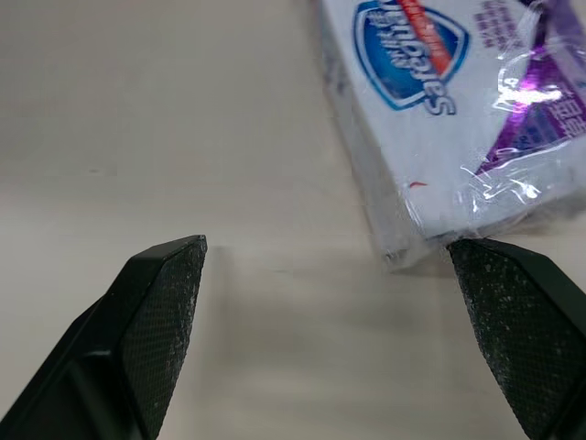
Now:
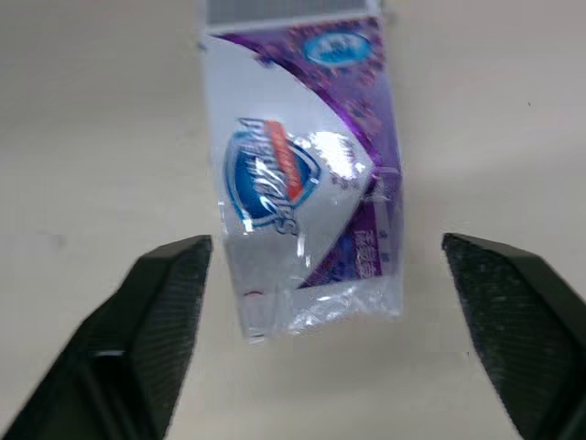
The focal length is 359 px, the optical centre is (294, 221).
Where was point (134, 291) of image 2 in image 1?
on the gripper
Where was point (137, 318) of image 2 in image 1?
on the gripper
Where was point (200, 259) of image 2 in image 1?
on the gripper
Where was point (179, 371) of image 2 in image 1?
on the gripper
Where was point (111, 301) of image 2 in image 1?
on the gripper
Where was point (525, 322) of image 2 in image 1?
on the gripper
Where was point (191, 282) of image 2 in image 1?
on the gripper
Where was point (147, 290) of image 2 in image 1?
on the gripper
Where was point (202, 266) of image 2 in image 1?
on the gripper
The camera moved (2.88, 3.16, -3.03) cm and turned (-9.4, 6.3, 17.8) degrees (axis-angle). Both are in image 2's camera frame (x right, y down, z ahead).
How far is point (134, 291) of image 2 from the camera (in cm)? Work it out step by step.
Match in image 1: it moves with the camera, so can't triangulate
Estimated depth ≈ 6.6 cm
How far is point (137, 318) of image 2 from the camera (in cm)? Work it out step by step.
Match in image 1: it moves with the camera, so can't triangulate
Estimated depth ≈ 6.1 cm
